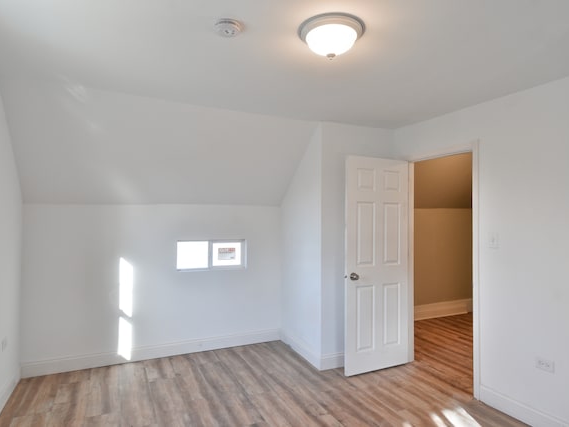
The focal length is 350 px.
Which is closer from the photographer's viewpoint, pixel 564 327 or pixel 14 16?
pixel 14 16

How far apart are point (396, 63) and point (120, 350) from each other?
12.1 feet

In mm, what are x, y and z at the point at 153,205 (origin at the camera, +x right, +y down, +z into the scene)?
(-1439, -88, 3833)

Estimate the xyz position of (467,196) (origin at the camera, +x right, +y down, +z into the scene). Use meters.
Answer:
(2.83, -0.26, 5.52)

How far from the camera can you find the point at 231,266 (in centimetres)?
424

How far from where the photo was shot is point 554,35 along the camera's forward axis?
1.95 m

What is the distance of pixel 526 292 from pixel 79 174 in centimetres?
395

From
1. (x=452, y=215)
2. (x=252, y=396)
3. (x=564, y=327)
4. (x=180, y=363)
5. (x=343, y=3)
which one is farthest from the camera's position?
(x=452, y=215)

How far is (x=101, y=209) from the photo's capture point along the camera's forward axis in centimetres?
361

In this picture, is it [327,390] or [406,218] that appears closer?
[327,390]

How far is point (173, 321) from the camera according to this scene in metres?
3.91

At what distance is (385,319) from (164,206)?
266 centimetres

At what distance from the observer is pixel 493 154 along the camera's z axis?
297 cm

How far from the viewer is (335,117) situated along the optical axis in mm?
3522

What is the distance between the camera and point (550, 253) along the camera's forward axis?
2584 millimetres

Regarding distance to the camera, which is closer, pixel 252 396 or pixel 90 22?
pixel 90 22

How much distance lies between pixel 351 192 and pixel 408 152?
0.89 metres

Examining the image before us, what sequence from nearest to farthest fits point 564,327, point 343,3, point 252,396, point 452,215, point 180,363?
point 343,3, point 564,327, point 252,396, point 180,363, point 452,215

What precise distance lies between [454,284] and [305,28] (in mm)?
5153

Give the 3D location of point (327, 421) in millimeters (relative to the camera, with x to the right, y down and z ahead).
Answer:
(320, 1557, 2644)

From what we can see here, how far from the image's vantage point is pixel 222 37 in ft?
6.37

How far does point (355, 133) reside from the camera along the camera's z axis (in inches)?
150

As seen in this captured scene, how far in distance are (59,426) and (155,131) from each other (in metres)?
2.43
